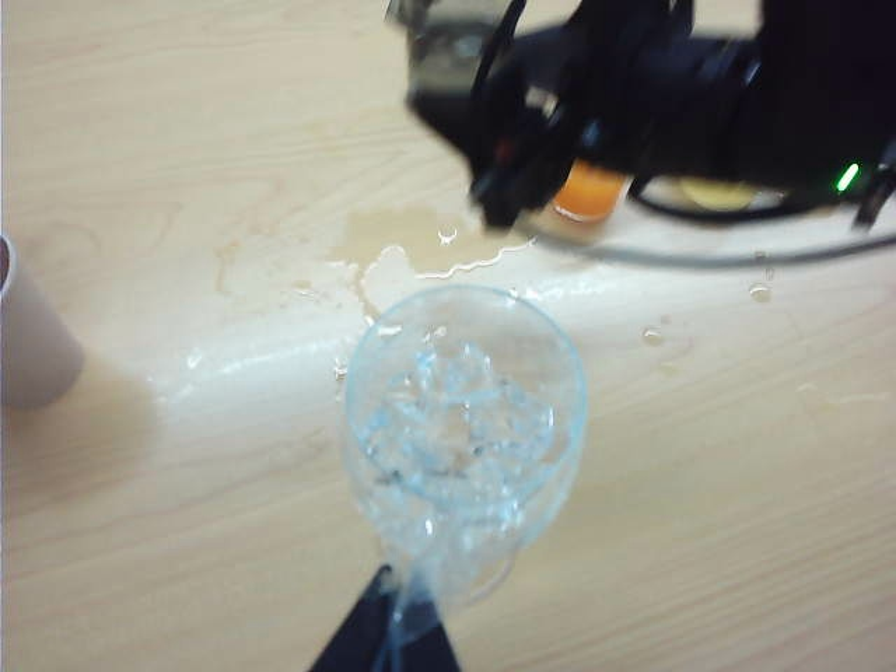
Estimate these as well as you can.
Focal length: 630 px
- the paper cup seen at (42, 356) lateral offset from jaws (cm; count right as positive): -21.8
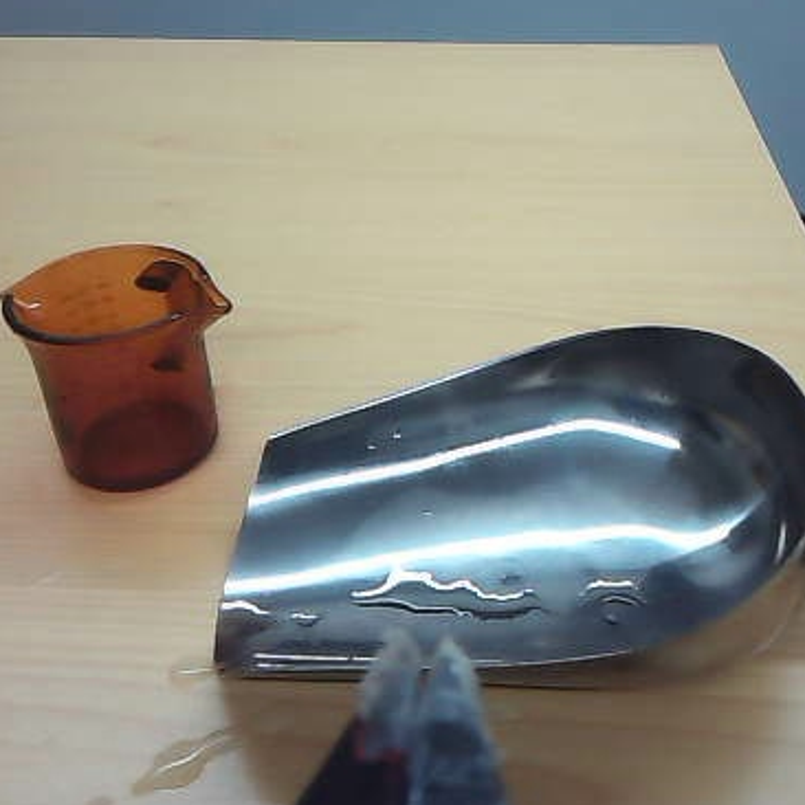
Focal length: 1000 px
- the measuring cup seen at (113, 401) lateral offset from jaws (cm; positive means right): -11.8
